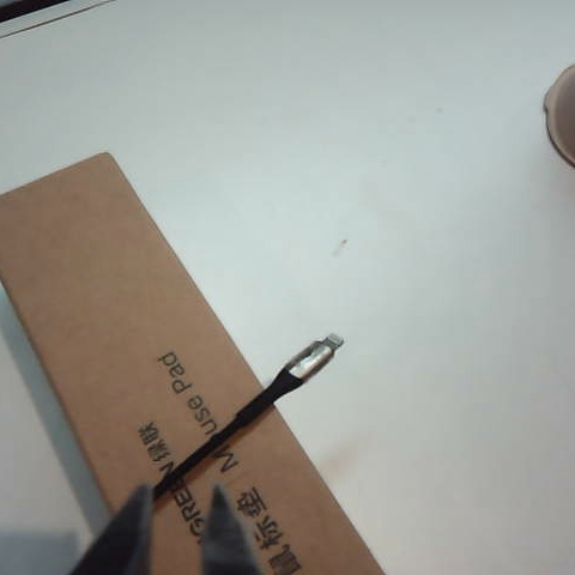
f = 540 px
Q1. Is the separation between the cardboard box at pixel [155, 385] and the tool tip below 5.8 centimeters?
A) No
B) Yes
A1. A

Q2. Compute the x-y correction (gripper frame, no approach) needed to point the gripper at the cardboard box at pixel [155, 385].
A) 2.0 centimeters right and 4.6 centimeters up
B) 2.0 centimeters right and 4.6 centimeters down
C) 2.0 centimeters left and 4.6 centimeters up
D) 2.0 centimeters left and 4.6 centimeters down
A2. D

